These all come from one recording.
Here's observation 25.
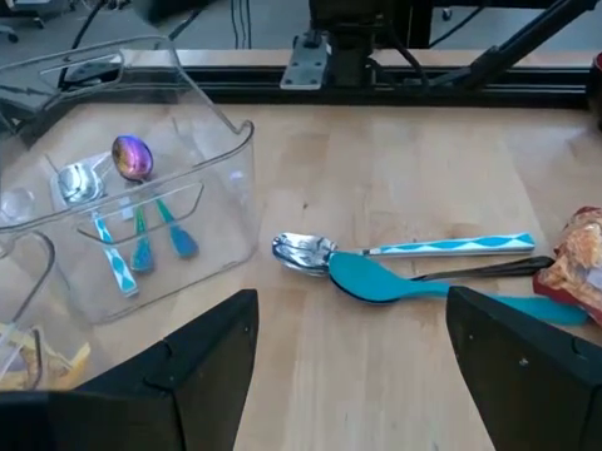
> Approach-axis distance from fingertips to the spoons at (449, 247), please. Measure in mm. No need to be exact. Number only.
189
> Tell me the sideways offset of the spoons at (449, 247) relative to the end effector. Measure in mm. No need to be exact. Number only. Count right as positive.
94
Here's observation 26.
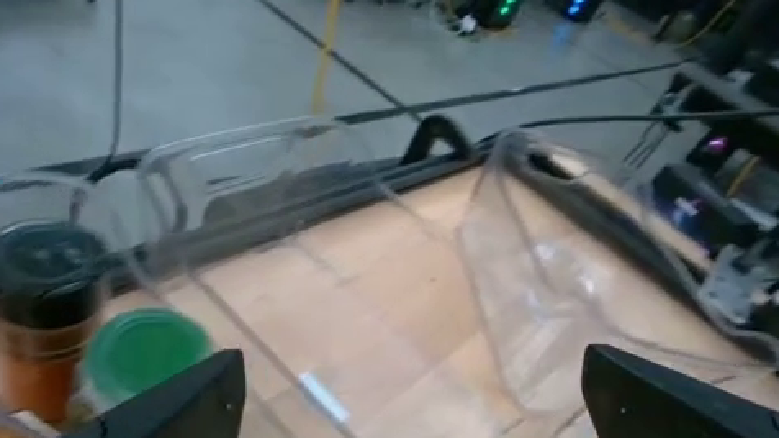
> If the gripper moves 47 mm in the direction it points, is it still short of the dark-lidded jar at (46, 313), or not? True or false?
True.
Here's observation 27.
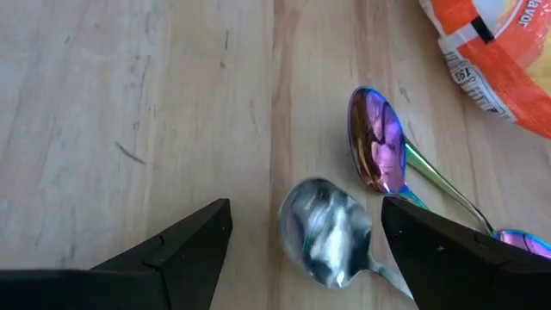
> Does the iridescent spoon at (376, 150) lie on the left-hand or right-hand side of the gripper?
right
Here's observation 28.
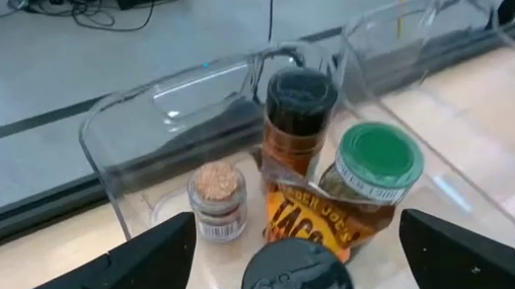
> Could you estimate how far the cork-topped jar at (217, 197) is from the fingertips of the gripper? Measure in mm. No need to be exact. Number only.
111
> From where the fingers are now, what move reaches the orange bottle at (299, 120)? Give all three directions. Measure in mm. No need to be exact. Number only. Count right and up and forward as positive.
[10, 12, 100]
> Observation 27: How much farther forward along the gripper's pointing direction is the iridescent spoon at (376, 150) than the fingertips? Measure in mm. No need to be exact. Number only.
7
